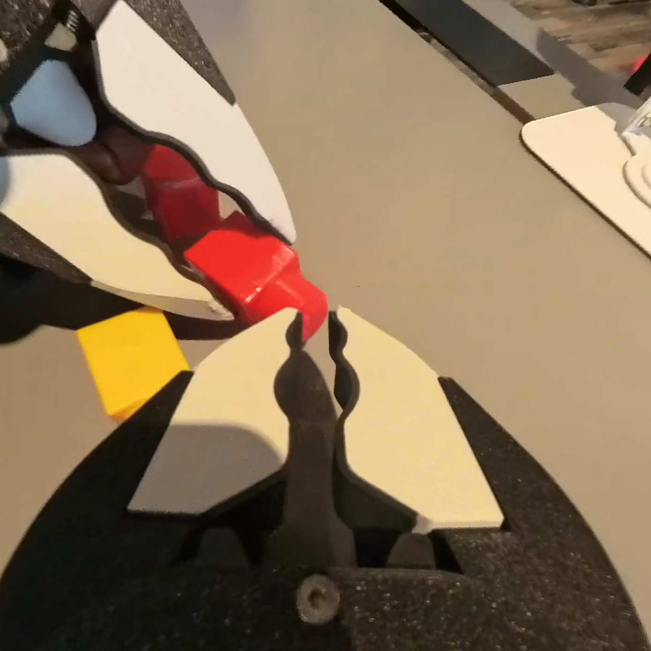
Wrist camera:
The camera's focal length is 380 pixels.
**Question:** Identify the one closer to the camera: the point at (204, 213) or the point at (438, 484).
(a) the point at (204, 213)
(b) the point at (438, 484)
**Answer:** b

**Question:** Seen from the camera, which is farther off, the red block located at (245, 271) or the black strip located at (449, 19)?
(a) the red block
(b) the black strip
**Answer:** b

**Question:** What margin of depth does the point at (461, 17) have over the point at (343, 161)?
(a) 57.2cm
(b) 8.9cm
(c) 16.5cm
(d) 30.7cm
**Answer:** c

